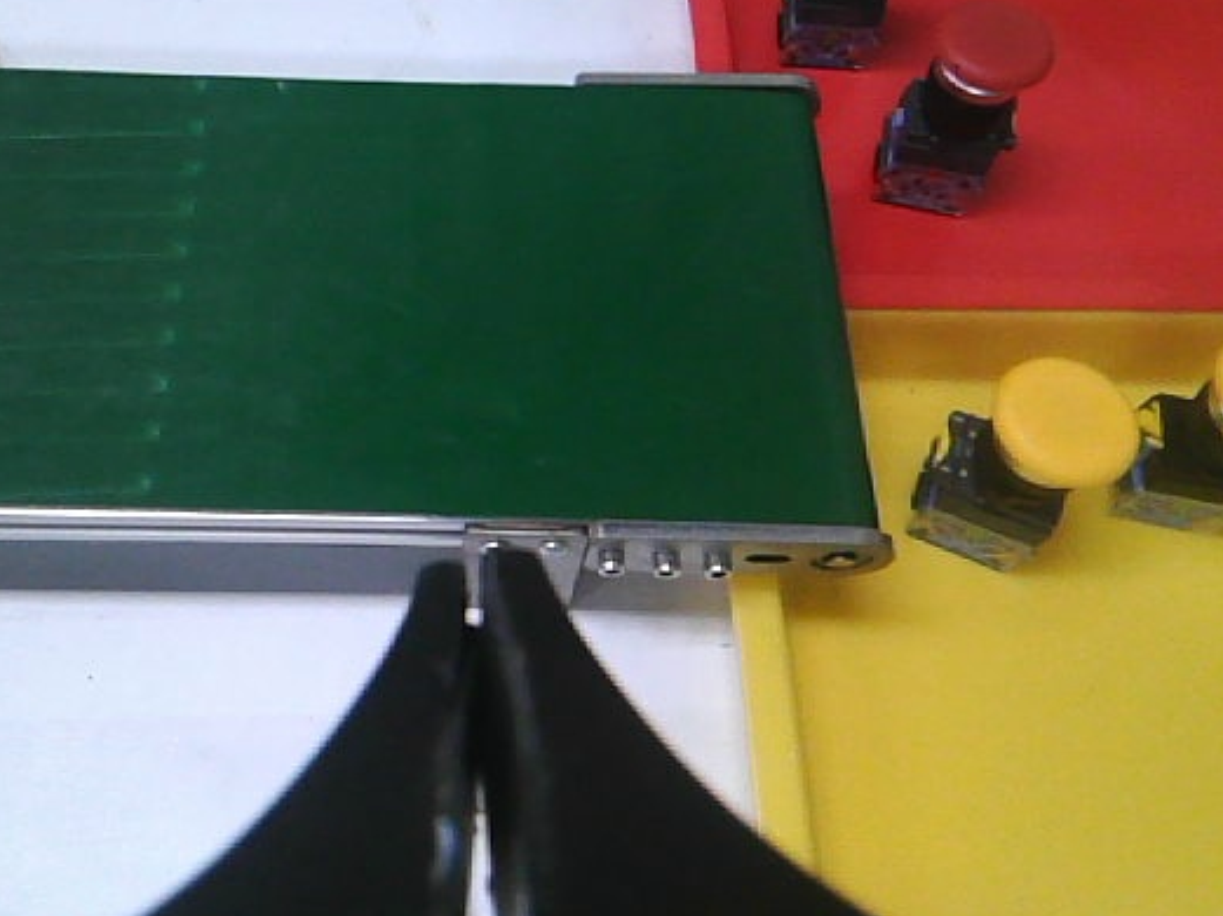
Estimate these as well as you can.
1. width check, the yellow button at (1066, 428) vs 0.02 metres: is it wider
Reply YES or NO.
YES
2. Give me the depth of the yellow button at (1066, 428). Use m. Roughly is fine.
About 0.30 metres from the camera.
